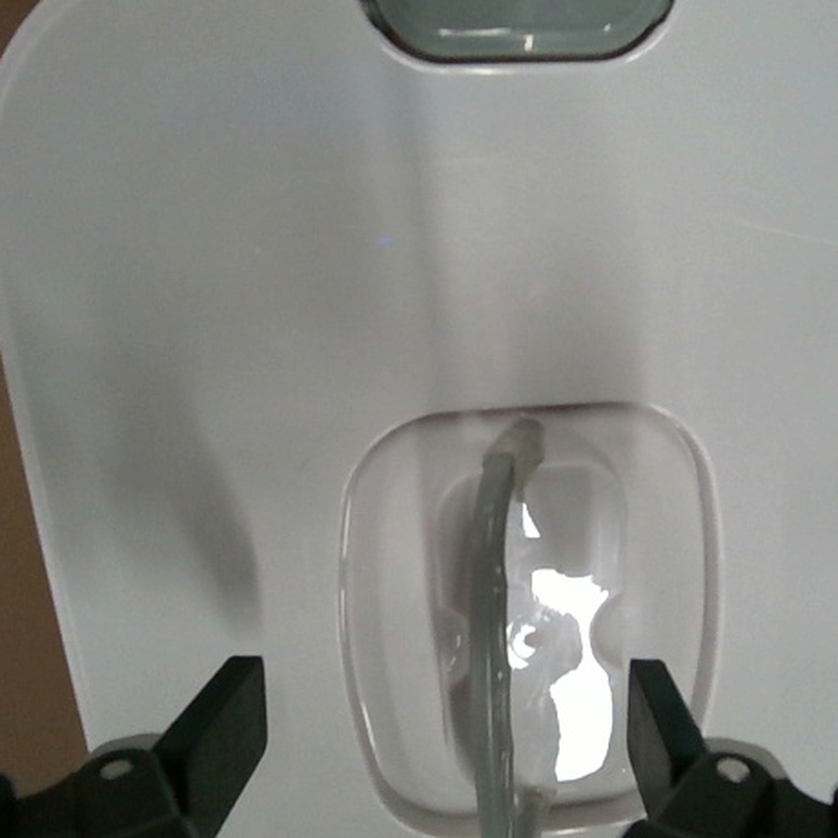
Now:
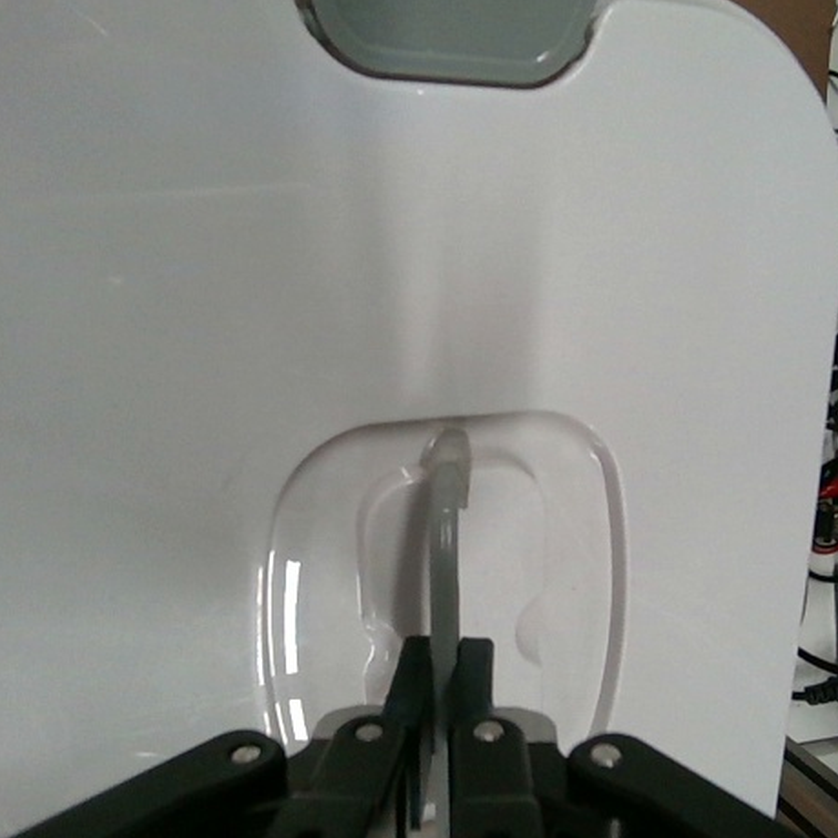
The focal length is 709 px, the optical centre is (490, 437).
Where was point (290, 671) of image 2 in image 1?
moved
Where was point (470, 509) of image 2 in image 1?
moved
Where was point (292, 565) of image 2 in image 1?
moved
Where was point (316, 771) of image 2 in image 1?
on the gripper
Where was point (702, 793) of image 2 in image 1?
on the gripper
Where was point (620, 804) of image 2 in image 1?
on the gripper
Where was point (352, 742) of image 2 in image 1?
on the gripper
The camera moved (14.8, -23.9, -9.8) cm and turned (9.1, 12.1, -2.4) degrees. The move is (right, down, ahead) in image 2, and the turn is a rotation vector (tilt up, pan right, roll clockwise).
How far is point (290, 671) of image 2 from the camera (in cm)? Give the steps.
In image 1: it moved, so can't triangulate
Estimated depth: about 18.3 cm
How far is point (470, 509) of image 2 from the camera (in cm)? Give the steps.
In image 1: it moved, so can't triangulate
Estimated depth: about 18.7 cm
